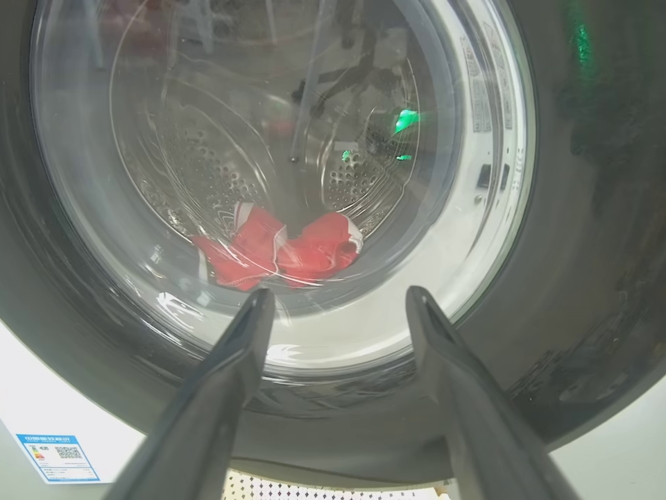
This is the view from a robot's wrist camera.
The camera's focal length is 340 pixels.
**How far apart, point to point, are pixel (x=25, y=410) and pixel (x=44, y=376) (cm)? A rough figure will do. Write numbers in words.**
seven centimetres

**Now find how far pixel (x=3, y=347) is from pixel (x=66, y=429). Use cm. A rough figure will do. Write numbers in words.**
thirteen centimetres

**What's the 3D distance pixel (x=75, y=460) to pixel (x=19, y=435) (cm)? A rough figure will do. Write numbers in words.**
seven centimetres

**What distance separates pixel (x=44, y=376) from the camera (cm)? A rough figure will do. Write numbers in words.**
thirty-three centimetres

**Pixel (x=75, y=460) — depth (cm)? A rough figure will do. Write numbers in words.**
forty centimetres

